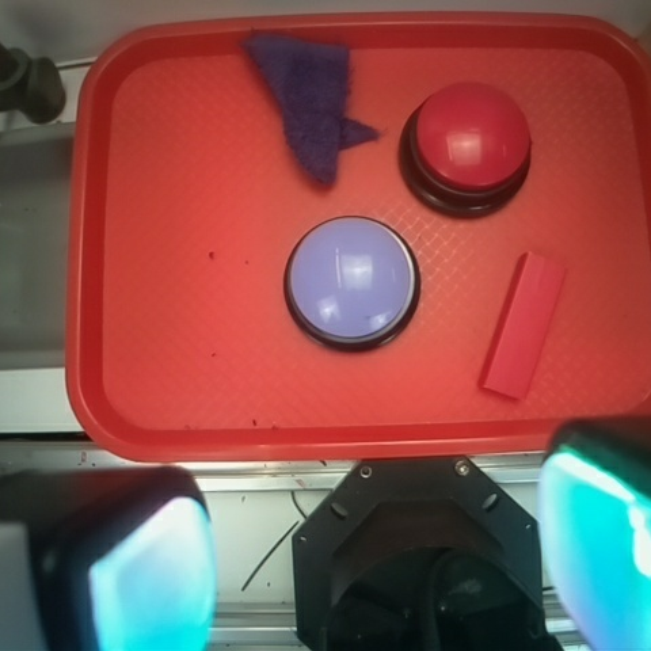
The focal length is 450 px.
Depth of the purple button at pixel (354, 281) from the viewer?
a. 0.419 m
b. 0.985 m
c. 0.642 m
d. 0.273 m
d
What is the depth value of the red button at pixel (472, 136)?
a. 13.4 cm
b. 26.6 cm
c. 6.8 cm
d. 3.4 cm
b
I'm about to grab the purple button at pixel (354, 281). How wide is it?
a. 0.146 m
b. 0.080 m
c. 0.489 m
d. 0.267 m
b
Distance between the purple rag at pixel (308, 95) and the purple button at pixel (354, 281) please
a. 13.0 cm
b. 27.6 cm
a
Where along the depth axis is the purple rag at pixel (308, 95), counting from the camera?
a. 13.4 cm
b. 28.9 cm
b
